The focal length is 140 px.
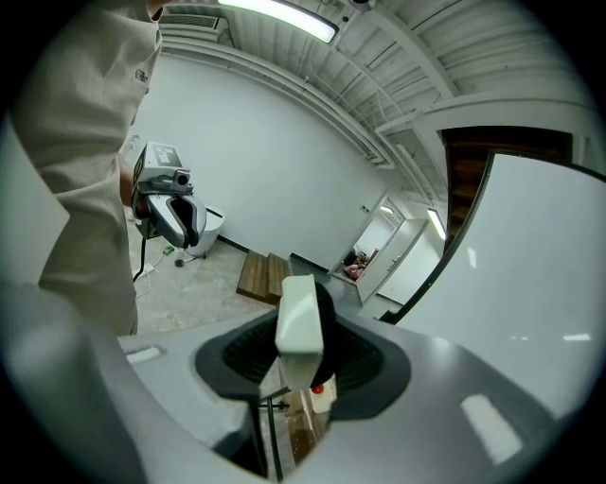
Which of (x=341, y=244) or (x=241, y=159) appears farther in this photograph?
(x=341, y=244)

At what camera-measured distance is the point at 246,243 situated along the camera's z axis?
2.340 meters

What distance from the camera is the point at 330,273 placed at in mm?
2942

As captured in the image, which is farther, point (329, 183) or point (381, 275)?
point (381, 275)

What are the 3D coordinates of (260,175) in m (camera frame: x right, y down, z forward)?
(-0.657, -0.996, 1.990)

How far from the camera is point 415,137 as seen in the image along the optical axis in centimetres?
132.1

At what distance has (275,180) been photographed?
205.7 cm

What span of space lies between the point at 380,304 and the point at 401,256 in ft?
4.831

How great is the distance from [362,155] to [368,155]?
5.08 inches

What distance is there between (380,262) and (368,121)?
2.651 meters

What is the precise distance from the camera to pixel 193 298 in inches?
43.47

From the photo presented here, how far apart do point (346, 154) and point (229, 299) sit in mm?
2652

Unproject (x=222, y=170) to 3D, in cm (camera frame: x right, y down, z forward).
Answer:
(-123.6, -106.2, 184.1)

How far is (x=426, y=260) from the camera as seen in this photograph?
131.80 inches

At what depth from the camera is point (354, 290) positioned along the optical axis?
297.8cm

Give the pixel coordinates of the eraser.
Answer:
(299,321)

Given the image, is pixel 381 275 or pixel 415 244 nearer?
pixel 415 244

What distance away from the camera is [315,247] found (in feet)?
8.581
